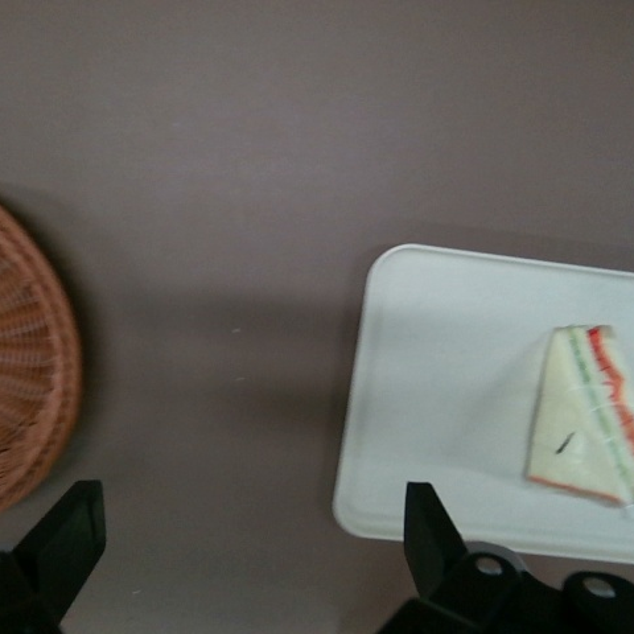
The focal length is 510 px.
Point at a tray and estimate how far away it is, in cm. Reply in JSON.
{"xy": [458, 322], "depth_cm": 43.3}
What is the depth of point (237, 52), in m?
0.391
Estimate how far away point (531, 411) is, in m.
0.451
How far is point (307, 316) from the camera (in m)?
0.433
